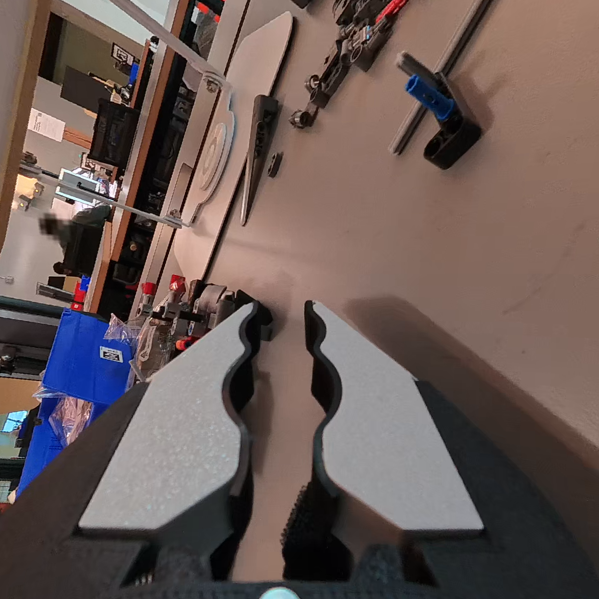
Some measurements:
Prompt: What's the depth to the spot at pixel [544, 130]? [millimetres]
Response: The depth is 110 millimetres.

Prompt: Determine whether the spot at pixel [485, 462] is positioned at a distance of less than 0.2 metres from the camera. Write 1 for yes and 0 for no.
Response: 1

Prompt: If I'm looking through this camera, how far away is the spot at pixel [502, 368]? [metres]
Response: Estimated at 0.10 metres.

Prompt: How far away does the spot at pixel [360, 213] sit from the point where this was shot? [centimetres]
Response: Close to 17 centimetres.

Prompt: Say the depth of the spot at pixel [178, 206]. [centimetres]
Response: Close to 53 centimetres.

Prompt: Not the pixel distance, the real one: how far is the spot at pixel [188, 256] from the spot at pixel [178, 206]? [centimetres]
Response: About 17 centimetres, straight-line.

